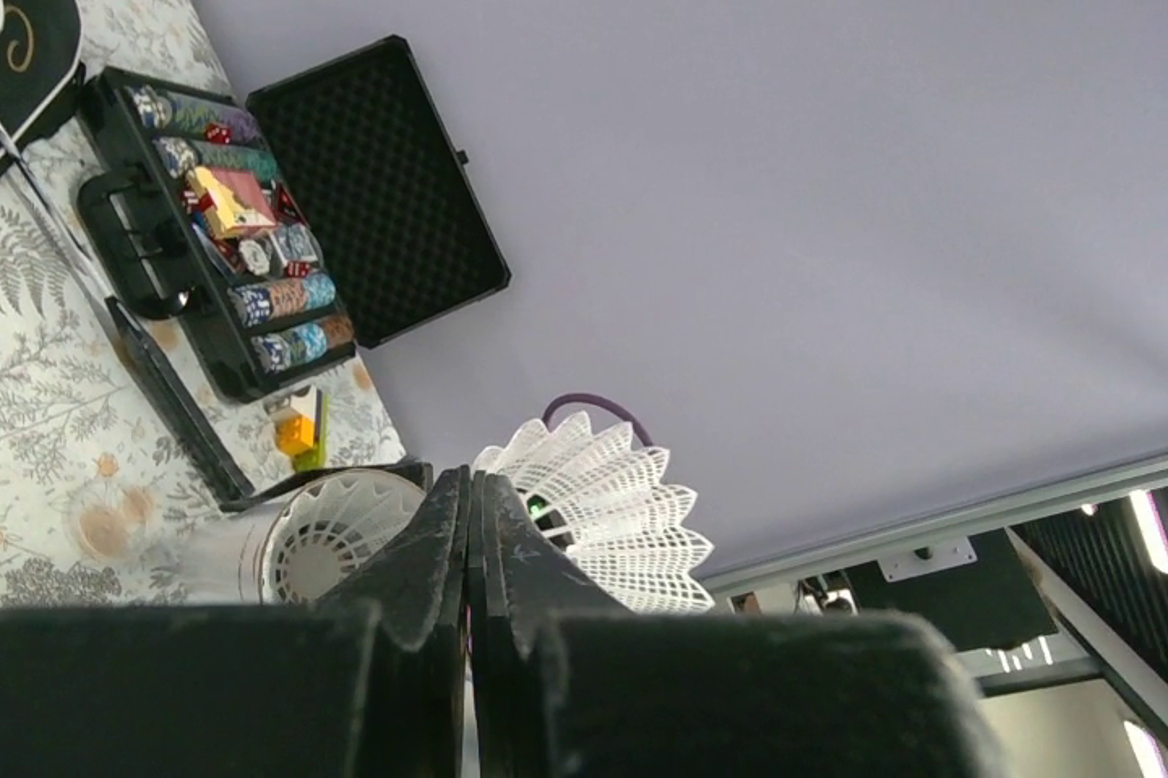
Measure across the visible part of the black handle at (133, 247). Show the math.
Real size ≈ 13.8 cm
Opposite edges: (102, 173), (163, 318)
Apparent size = √((163 − 102)² + (318 − 173)²) = 157 px
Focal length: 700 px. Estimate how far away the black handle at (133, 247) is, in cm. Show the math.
Depth = focal length × real size / apparent size = 700 × 13.8 / 157 = 61.5 cm
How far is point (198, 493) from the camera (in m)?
0.61
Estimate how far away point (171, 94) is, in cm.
68.0
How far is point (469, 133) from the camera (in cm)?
87.4
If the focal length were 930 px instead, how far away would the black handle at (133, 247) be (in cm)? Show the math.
Depth = focal length × real size / apparent size = 930 × 13.8 / 157 = 81.7 cm
